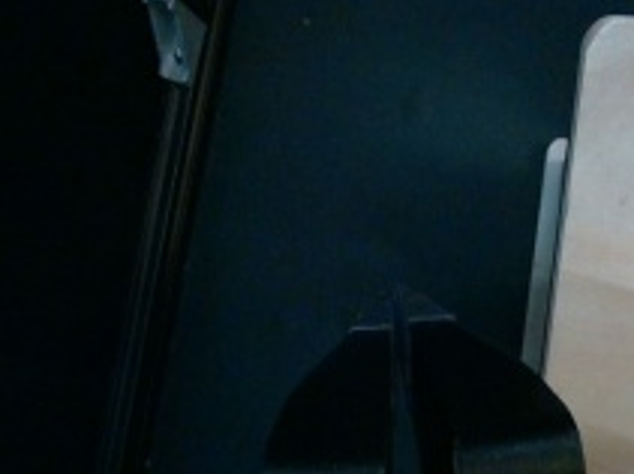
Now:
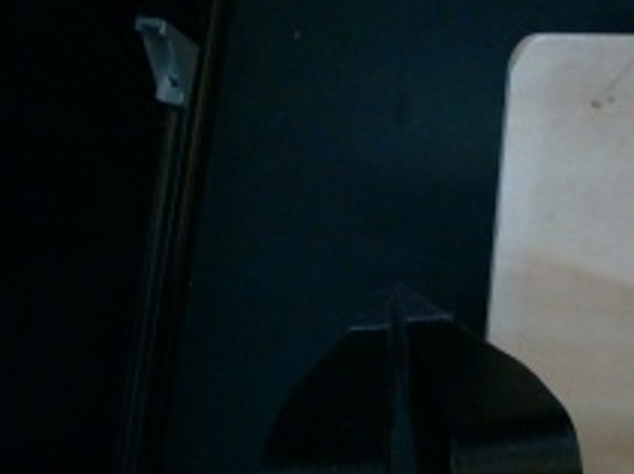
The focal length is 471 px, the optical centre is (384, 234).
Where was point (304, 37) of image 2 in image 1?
[314, 25]
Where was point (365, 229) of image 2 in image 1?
[369, 223]
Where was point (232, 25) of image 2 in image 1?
[240, 7]
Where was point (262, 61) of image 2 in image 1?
[270, 46]
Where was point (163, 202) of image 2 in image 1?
[162, 182]
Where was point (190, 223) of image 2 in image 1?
[189, 205]
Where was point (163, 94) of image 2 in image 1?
[166, 71]
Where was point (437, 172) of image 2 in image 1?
[444, 170]
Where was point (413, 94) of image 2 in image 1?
[422, 90]
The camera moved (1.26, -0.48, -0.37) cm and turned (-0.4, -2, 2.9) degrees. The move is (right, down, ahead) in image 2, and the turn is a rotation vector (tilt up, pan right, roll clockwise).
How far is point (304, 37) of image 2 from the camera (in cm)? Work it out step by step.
Same point in image 1: (314, 25)
Lens distortion: small, but non-square pixels can throw off triangulation
Depth by eye ≈ 31.8 cm
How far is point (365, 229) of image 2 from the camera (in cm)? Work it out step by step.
Same point in image 1: (369, 223)
Lens distortion: small
With the camera's turn undone = (369, 223) rotated by (0.4, 2, -2.9) degrees = (385, 220)
Parallax in x = 385 - 365 = 20 px
Pixels from centre = 385 - 384 = 1 px
Depth = (focal length · move right - pixels from centre · move ahead) / parallax = (471 · 1.26 - 1 · (-0.37)) / 20 = (593.46 - (-0.37)) / 20 = 593.83 / 20 = 29.7 cm
